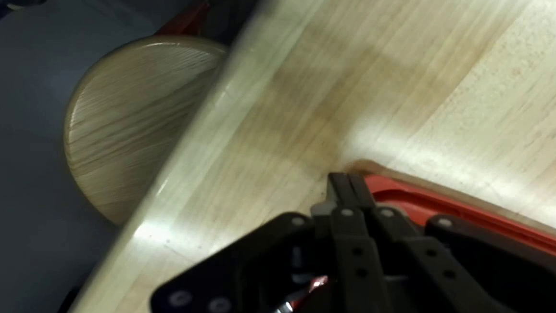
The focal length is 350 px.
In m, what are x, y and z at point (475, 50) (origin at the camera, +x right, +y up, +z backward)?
(0.093, 0.050, -0.166)

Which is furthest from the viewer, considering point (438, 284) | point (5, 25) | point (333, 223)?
point (5, 25)

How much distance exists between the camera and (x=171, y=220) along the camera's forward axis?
19.4cm

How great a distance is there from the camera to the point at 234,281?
91 millimetres

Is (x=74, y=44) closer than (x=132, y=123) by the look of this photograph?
No

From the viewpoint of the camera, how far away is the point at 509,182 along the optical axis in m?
0.198

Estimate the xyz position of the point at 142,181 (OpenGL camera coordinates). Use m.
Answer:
(-0.210, -0.039, -0.553)

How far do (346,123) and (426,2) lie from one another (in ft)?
0.209

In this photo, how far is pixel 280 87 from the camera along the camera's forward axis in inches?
6.60

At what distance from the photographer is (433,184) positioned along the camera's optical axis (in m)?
0.195

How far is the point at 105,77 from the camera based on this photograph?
19.07 inches

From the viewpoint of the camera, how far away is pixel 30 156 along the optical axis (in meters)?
1.262

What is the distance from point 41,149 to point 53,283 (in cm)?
63.2

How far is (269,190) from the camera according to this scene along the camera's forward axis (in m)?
0.190

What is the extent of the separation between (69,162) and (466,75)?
0.542 metres

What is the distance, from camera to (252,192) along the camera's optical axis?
0.190 metres

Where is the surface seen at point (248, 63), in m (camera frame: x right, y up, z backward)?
(-0.013, 0.042, -0.162)

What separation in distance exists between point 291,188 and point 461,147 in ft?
0.308

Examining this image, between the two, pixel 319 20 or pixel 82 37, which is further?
pixel 82 37

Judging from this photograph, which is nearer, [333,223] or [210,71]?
[333,223]

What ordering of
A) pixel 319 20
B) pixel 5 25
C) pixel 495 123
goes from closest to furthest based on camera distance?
pixel 319 20 < pixel 495 123 < pixel 5 25

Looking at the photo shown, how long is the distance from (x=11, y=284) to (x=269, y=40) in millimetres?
1823

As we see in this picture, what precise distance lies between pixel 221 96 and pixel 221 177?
0.043 metres
